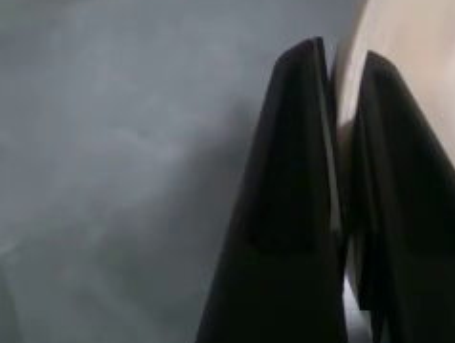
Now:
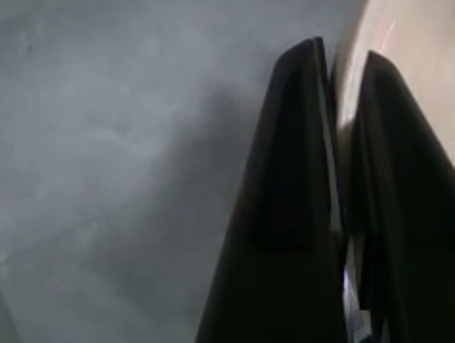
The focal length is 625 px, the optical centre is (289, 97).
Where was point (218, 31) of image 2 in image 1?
[245, 49]
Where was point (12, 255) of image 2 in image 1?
[21, 247]
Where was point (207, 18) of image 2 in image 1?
[235, 35]
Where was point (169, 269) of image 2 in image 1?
[174, 273]
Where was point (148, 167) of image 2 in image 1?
[164, 172]
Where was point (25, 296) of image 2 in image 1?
[30, 288]
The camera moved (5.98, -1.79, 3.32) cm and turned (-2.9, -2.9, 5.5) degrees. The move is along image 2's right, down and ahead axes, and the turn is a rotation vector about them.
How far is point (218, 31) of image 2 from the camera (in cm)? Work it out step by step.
In image 1: (245, 49)
Lens distortion: small
With the camera's turn undone = (245, 49) rotated by (2.9, 2.9, -5.5) degrees = (271, 20)
Parallax in x = 271 - 218 = 53 px
Pixels from centre = 271 - 289 = -18 px
Depth = (focal length * move right - pixels from centre * move ahead) / parallax = (625 * 5.98 - (-18) * 3.32) / 53 = (3737.5 - (-59.76)) / 53 = 3797.26 / 53 = 71.6 cm
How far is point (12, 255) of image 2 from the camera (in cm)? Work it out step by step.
In image 1: (21, 247)
Lens distortion: small
With the camera's turn undone = (21, 247) rotated by (2.9, 2.9, -5.5) degrees = (74, 234)
Parallax in x = 74 - 12 = 62 px
Pixels from centre = 74 - 289 = -215 px
Depth = (focal length * move right - pixels from centre * move ahead) / parallax = (625 * 5.98 - (-215) * 3.32) / 62 = (3737.5 - (-713.8)) / 62 = 4451.3 / 62 = 71.8 cm
